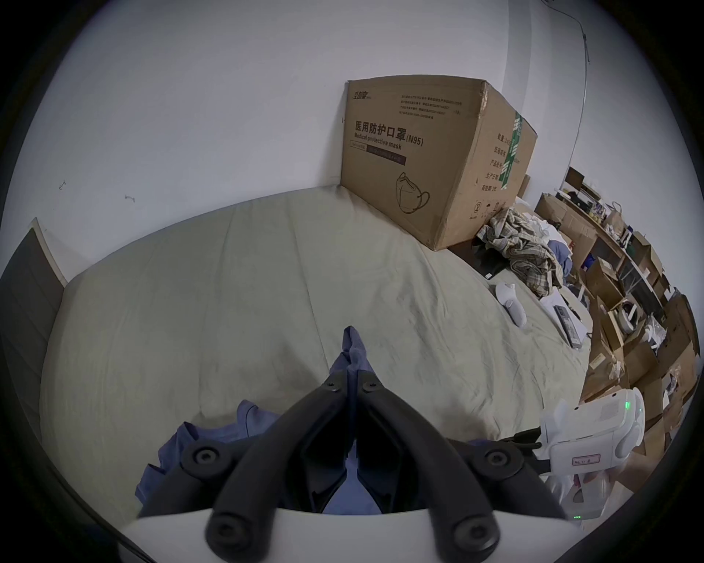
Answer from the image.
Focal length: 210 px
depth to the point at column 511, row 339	37.3 centimetres
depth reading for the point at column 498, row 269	56.1 centimetres
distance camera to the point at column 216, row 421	21.7 centimetres
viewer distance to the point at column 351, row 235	58.7 centimetres
